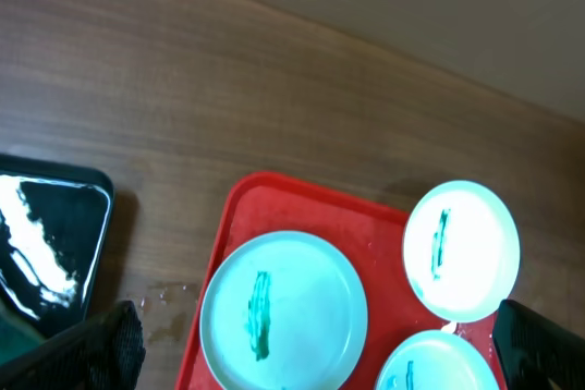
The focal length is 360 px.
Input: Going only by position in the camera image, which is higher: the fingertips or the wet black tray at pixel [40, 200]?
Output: the wet black tray at pixel [40, 200]
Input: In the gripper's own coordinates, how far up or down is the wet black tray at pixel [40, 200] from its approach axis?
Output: 3.3 in down
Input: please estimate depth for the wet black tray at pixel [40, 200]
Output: 13.4 in
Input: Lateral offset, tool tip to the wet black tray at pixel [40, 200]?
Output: 10.7 in to the left
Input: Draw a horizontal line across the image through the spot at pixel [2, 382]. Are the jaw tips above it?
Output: yes
